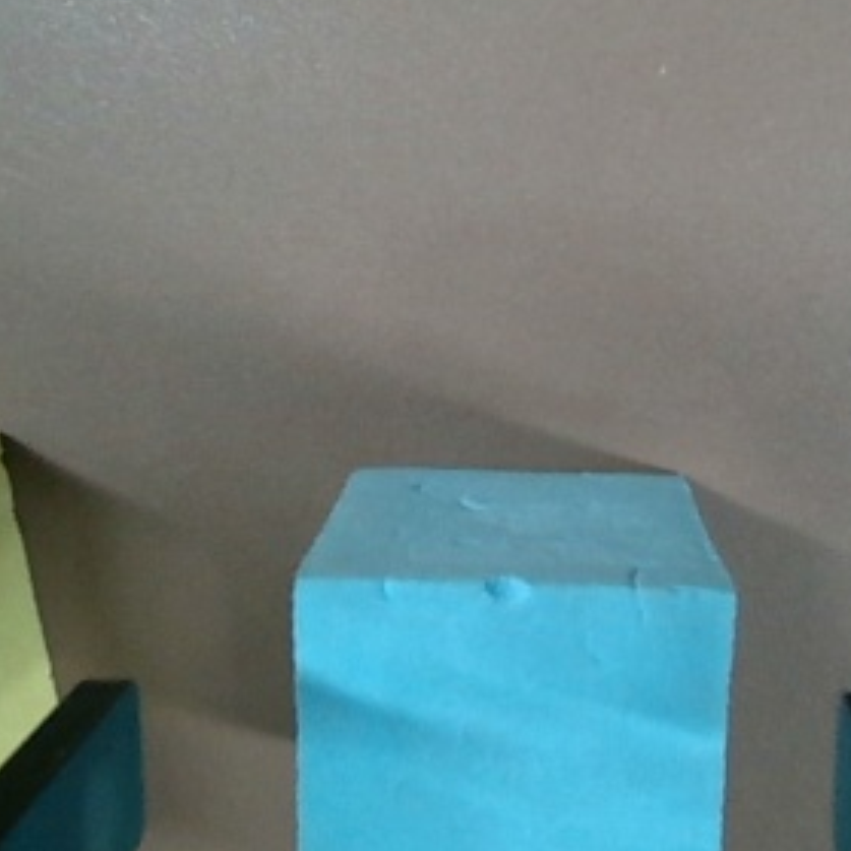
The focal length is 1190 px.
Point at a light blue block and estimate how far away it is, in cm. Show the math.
Location: (510, 635)
Edge pixels: (301, 714), (724, 723)
Apparent span = sqrt((724 - 301)^2 + (723 - 714)^2) = 423 px
Physical span ≈ 6.0 cm
Depth = focal length * physical span / apparent span = 1190 * 6.0 / 423 = 16.9 cm
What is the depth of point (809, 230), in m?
0.22
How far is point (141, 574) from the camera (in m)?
0.22
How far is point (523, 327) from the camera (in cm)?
21.8
